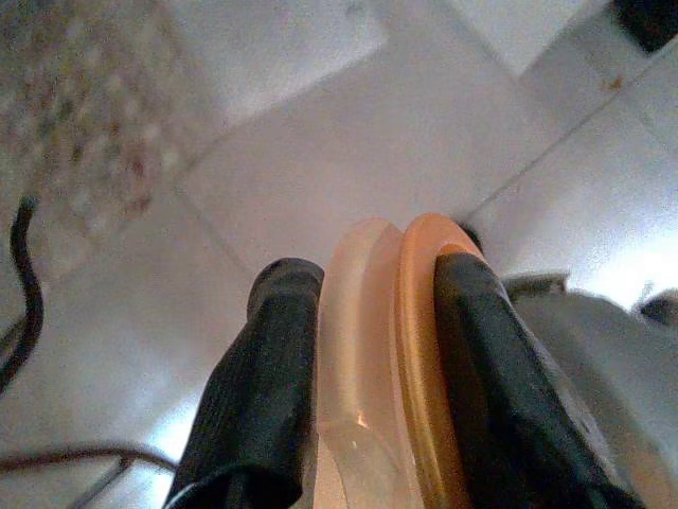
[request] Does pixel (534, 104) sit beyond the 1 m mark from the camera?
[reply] No.
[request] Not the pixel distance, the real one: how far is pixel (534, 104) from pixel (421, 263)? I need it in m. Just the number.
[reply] 0.590
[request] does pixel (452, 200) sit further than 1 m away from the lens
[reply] No.
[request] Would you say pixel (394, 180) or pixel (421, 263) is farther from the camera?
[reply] pixel (394, 180)
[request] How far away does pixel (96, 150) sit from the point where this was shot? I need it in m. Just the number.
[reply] 0.652
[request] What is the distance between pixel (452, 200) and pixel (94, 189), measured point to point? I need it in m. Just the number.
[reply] 0.538
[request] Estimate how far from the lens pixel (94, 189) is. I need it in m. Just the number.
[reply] 0.656
